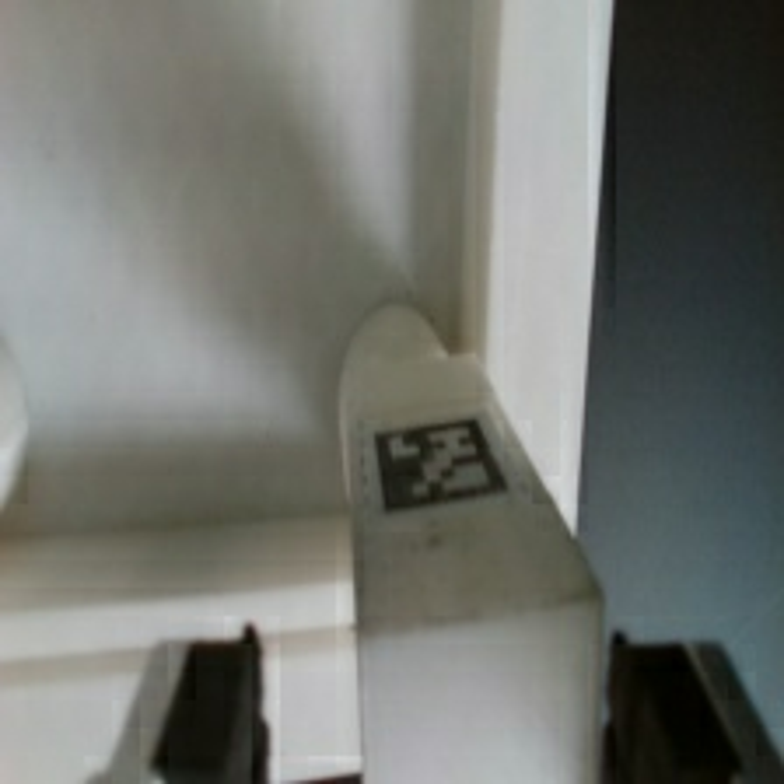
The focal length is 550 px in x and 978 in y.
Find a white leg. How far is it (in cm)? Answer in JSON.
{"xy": [439, 526], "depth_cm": 8.0}
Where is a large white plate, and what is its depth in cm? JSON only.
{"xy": [211, 316], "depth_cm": 14.8}
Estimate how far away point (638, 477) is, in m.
0.181
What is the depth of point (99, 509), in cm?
15.0
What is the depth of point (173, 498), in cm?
15.3
